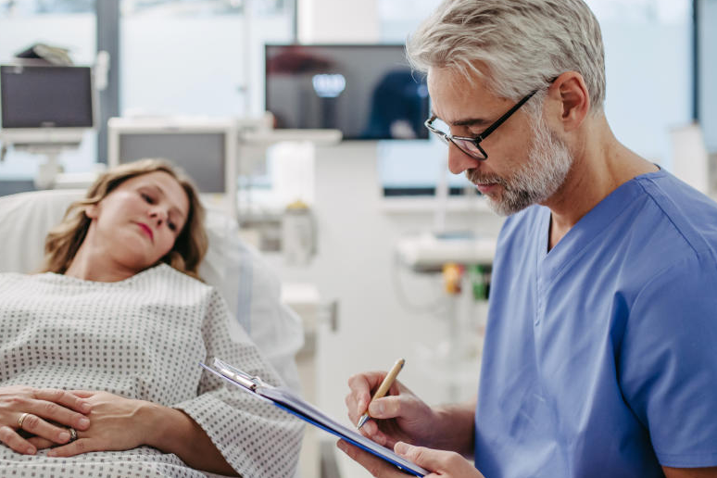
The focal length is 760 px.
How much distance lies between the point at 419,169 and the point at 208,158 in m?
1.43

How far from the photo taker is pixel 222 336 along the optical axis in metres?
1.52

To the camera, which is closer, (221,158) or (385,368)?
(221,158)

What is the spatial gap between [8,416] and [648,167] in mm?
1067

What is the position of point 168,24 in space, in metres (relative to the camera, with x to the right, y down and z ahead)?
(-0.88, -0.99, 3.55)

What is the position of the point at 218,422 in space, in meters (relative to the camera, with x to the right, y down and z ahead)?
(-0.24, 0.32, 1.32)

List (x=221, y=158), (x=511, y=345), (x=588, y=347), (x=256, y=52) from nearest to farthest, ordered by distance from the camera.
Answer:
(x=588, y=347), (x=511, y=345), (x=221, y=158), (x=256, y=52)

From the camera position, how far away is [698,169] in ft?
11.7

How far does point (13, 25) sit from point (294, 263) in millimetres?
1761

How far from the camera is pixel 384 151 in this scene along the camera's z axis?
11.3ft

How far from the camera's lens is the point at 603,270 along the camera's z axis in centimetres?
107

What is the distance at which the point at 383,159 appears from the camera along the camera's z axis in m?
3.51

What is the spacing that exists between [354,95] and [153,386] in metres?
1.97

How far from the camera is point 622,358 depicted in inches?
38.8

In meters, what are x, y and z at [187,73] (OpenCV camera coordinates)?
(-0.80, -0.77, 3.57)

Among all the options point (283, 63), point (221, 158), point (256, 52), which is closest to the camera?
point (221, 158)

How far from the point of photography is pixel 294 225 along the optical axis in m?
2.92

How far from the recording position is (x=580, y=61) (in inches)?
40.8

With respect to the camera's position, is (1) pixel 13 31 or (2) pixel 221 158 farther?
(1) pixel 13 31

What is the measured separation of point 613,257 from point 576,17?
13.2 inches

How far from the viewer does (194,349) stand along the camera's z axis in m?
1.47

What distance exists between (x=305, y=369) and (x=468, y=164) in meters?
1.26

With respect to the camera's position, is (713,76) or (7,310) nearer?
(7,310)
